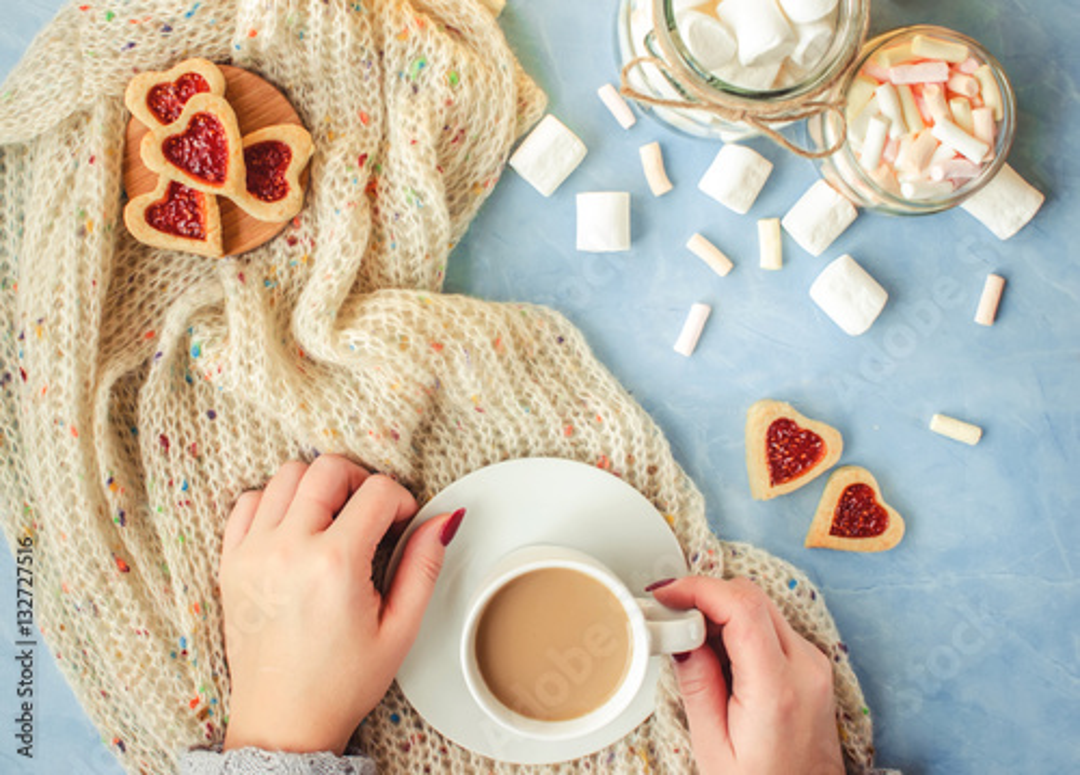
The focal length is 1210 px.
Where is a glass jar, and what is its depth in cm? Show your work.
Position in the image: (871, 184)
Edge pixels: (832, 184), (1003, 74)
Size in the image = √((1003 - 832)² + (184 - 74)²) = 203 px
Physical size ≈ 10.2 cm
Depth = focal length × physical size / size in the image = 1210 × 10.2 / 203 = 60.8 cm
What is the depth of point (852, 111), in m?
0.602
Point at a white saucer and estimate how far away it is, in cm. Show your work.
Position in the image: (502, 532)
Edge pixels: (452, 739), (590, 467)
Size in the image = √((590 - 452)² + (739 - 467)²) = 305 px
Physical size ≈ 15.0 cm
Depth = focal length × physical size / size in the image = 1210 × 15.0 / 305 = 59.5 cm
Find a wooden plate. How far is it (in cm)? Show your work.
Position in the image: (249, 119)
Edge pixels: (223, 253), (262, 80)
Size in the image = √((262 - 223)² + (253 - 80)²) = 177 px
Physical size ≈ 8.8 cm
Depth = focal length × physical size / size in the image = 1210 × 8.8 / 177 = 60.2 cm
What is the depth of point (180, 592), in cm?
61.8
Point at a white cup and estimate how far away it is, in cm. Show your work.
Position in the image: (642, 642)
Edge pixels: (461, 653), (703, 629)
Size in the image = √((703 - 461)² + (653 - 629)²) = 243 px
Physical size ≈ 10.7 cm
Depth = focal length × physical size / size in the image = 1210 × 10.7 / 243 = 53.3 cm
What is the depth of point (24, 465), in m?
0.630
